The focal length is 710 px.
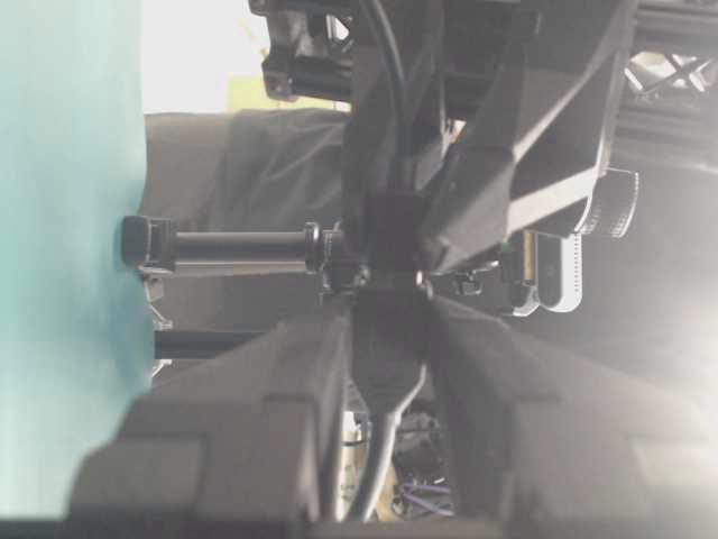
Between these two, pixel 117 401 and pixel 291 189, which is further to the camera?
pixel 291 189

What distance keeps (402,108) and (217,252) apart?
0.436 metres

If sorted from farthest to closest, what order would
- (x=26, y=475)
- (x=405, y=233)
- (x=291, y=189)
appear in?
1. (x=291, y=189)
2. (x=26, y=475)
3. (x=405, y=233)

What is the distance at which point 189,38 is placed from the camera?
2.808m

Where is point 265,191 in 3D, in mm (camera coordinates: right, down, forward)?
(-117, -105, 1018)

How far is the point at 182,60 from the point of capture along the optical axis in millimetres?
2738

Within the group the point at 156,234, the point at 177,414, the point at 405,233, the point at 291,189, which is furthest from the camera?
the point at 291,189

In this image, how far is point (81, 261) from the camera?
0.439 meters

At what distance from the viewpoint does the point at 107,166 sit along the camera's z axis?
0.476 m

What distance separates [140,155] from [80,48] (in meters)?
0.119

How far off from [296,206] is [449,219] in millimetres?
857

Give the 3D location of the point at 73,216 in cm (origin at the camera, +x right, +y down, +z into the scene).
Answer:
(-16.4, -2.9, 42.8)

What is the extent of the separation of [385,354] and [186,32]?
2.847 meters

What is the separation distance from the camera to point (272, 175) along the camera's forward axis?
3.368ft

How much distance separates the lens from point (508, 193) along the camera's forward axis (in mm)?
169

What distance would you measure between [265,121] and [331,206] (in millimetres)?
181

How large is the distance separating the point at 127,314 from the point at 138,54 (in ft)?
0.632

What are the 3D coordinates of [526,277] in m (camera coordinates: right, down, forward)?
(0.125, 0.009, 0.499)

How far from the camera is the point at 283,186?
1017 millimetres

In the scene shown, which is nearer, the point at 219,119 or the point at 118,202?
the point at 118,202

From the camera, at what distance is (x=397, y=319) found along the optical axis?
0.158 metres

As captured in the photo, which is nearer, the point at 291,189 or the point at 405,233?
the point at 405,233

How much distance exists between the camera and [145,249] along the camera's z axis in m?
0.520
